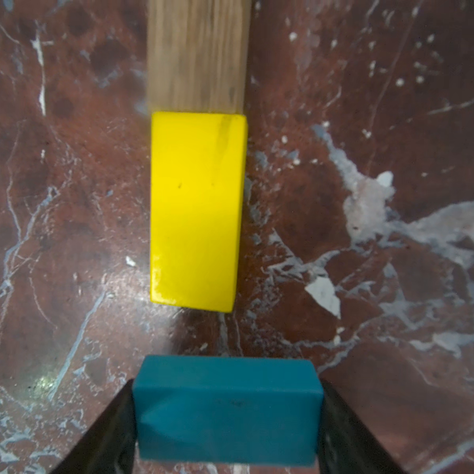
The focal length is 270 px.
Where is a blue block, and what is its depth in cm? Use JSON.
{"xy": [219, 409], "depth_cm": 8.4}
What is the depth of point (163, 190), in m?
0.088
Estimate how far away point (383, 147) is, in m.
0.090
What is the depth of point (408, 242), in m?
0.094
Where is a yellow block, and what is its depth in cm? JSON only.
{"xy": [198, 145], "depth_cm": 8.4}
